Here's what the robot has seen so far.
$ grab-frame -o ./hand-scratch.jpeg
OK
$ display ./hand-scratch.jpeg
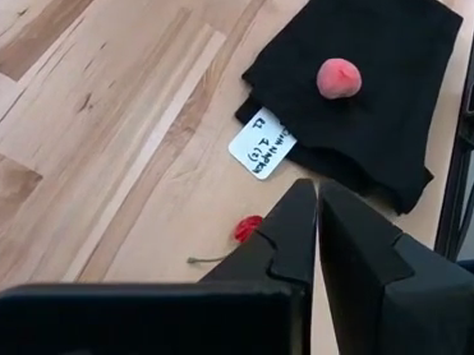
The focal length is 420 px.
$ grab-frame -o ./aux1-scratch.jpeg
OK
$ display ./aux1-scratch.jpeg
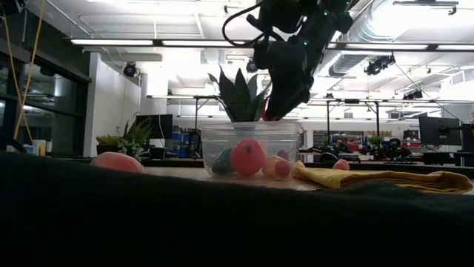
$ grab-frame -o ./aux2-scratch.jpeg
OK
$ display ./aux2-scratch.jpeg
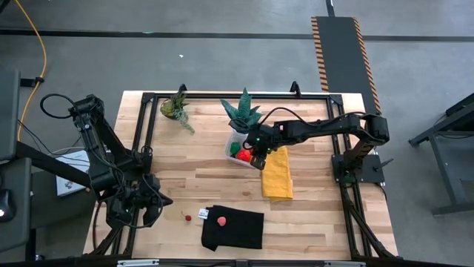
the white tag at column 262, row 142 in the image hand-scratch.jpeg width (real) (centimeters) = 4
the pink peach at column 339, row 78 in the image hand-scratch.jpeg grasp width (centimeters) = 3
